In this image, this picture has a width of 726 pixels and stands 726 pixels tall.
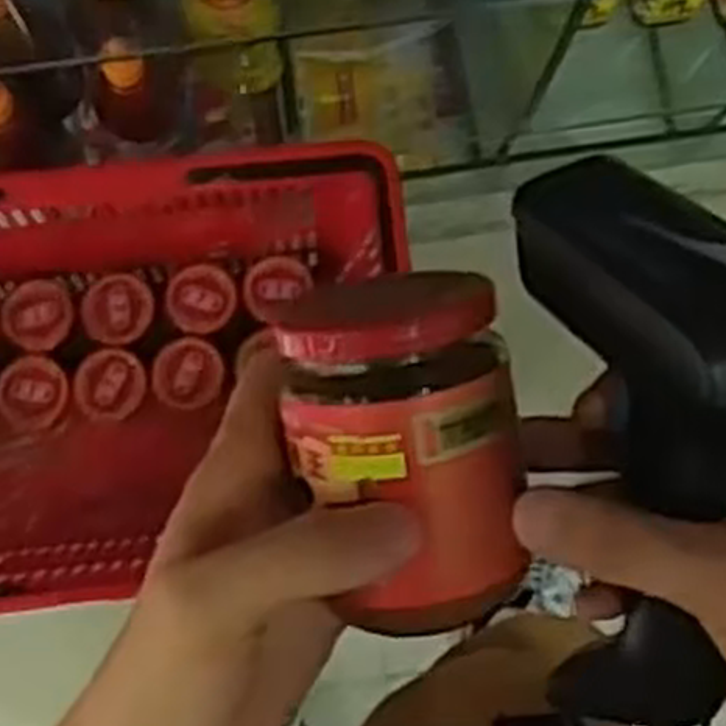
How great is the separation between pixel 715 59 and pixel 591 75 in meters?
0.137

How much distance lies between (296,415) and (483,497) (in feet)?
0.190

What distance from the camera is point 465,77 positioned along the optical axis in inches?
55.64

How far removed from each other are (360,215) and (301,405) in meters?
0.707

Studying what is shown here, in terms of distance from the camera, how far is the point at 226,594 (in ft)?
1.022

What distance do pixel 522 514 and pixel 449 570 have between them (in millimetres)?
27

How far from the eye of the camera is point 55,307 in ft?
3.694

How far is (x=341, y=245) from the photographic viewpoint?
1.085 m

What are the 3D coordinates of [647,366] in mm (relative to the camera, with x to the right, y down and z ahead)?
(78, 1, 342)

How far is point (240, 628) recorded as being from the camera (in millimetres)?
313

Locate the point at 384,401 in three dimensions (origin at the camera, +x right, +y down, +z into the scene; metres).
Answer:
(0.006, 0.010, 0.348)

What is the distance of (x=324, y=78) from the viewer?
1318mm

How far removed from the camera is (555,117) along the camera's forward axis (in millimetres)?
1402

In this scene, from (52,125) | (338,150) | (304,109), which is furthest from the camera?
(304,109)

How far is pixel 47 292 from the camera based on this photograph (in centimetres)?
112.3

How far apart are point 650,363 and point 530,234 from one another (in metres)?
0.047

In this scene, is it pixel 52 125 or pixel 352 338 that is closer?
pixel 352 338

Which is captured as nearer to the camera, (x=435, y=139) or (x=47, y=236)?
(x=47, y=236)

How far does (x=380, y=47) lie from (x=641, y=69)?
0.989 ft

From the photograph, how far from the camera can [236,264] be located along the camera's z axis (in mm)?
1155

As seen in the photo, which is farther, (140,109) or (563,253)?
(140,109)

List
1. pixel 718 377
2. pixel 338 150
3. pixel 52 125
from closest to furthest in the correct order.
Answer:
pixel 718 377 < pixel 338 150 < pixel 52 125

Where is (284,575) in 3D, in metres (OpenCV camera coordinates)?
(-0.020, 0.052, 0.315)
